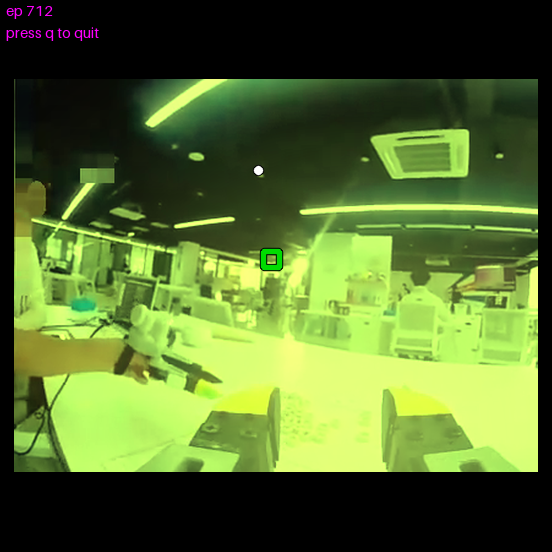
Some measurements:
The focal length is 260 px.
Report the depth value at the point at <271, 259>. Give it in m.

approx. 5.00 metres

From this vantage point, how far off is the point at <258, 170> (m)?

approx. 3.57 metres

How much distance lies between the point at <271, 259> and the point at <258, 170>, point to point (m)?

approx. 1.90 metres

